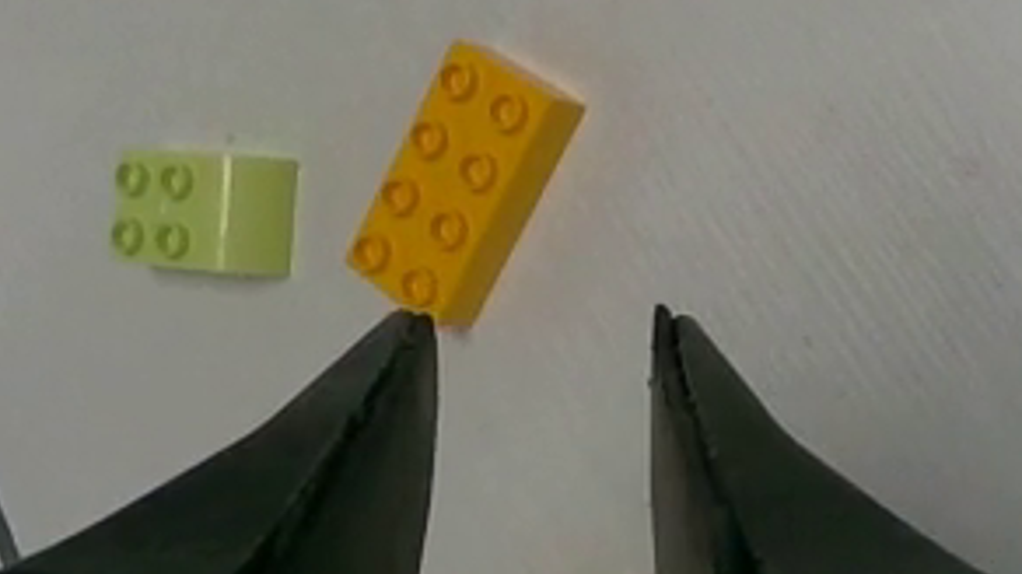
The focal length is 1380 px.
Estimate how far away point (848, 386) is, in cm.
30.7
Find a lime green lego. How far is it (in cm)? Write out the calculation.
Location: (197, 208)
Edges: (118, 206), (292, 218)
Span in the image = sqrt((292 - 118)^2 + (218 - 206)^2) = 174 px
Actual span ≈ 4.9 cm
Depth = focal length * actual span / span in the image = 1380 * 4.9 / 174 = 38.9 cm
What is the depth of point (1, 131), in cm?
42.5
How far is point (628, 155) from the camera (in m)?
0.332
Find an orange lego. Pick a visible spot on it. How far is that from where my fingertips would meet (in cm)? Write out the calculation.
Where the fingertips would meet: at (541, 345), depth ≈ 14.9 cm
Orange lego: at (495, 127), depth ≈ 32.7 cm
Ahead = object depth - fingertip depth = 32.7 - 14.9 = 17.8 cm
Right of the fingertips ≈ -1.9 cm
Down from the fingertips ≈ -3.2 cm
Straight-line distance = sqrt(ahead^2 + right^2 + down^2) = sqrt(17.8^2 + (-1.9)^2 + (-3.2)^2) = 18.2 cm
